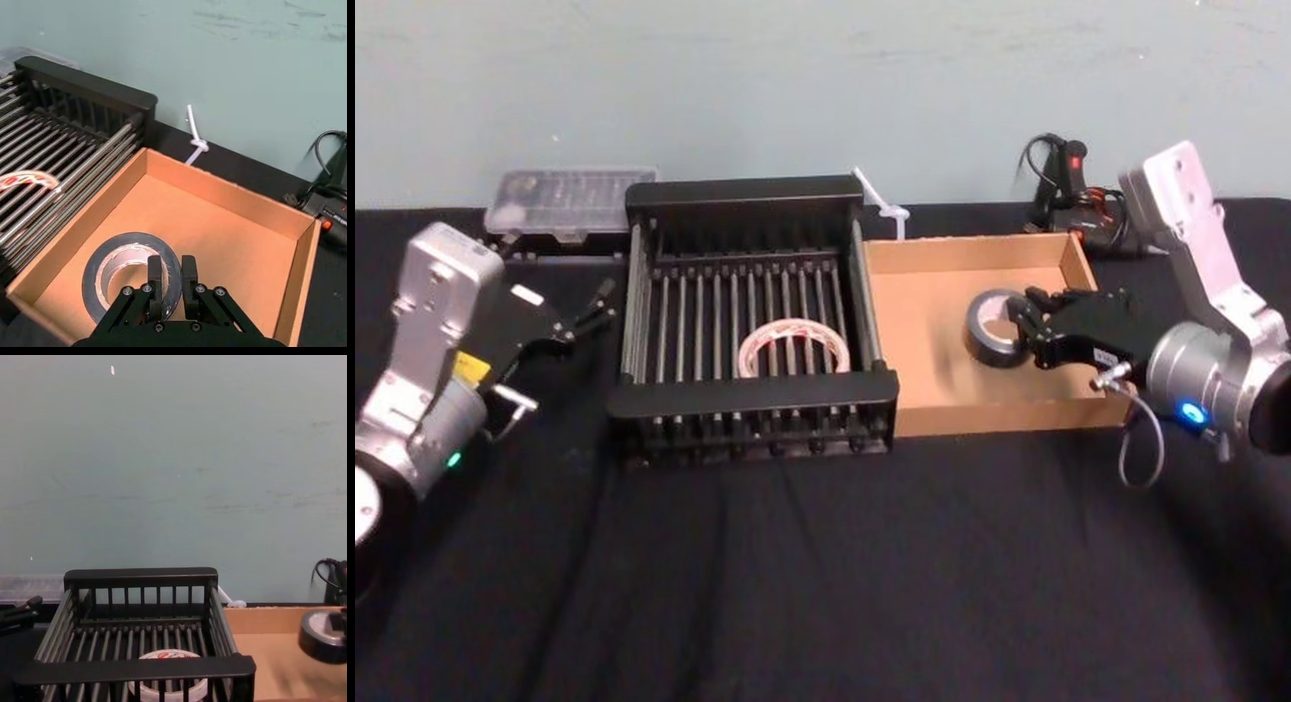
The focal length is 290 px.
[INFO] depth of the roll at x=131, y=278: 26 cm.
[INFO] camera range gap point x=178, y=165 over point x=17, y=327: 10 cm.
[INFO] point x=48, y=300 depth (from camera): 24 cm.
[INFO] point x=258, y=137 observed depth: 37 cm.
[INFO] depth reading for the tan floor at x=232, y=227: 31 cm.
